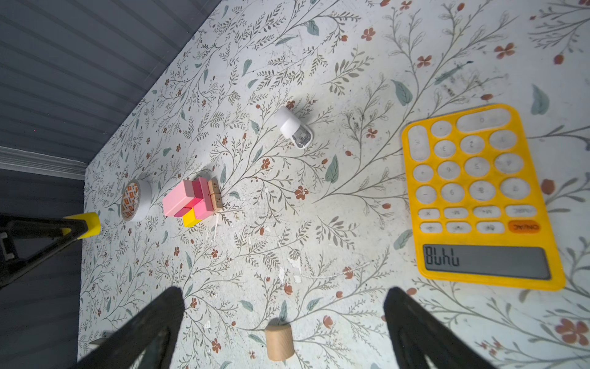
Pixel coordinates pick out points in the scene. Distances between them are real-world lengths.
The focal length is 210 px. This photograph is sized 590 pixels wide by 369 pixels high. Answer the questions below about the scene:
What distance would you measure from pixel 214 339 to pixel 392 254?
0.284 meters

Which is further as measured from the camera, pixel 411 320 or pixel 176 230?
pixel 176 230

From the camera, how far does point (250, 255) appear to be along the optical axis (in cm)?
30.2

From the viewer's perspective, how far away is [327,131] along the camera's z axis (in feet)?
0.895

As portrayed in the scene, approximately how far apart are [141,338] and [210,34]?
535mm

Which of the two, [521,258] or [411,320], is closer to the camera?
[411,320]

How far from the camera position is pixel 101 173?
2.028 ft

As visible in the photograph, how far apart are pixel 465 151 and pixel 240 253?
0.960 feet

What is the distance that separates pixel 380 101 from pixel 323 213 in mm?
142

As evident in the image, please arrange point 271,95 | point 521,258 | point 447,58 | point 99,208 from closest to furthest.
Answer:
point 521,258 → point 447,58 → point 271,95 → point 99,208

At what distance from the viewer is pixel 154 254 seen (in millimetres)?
418

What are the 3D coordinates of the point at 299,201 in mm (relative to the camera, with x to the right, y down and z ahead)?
(4, 21, 278)

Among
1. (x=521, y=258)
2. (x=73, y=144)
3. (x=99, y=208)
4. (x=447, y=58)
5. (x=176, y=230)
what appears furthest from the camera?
(x=73, y=144)

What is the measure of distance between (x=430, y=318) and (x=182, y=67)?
59.4 cm

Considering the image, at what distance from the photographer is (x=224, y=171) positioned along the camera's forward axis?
355 millimetres

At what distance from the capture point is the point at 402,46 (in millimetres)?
243

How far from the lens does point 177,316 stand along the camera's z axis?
0.089m

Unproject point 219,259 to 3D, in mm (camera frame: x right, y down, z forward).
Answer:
(-124, 113, 331)

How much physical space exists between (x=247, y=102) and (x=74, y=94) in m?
0.548

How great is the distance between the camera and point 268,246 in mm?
290

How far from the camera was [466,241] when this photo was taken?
0.180m

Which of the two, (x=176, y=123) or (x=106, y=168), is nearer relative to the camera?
(x=176, y=123)

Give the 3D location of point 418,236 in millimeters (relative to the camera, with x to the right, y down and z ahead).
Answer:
(112, 44, 197)
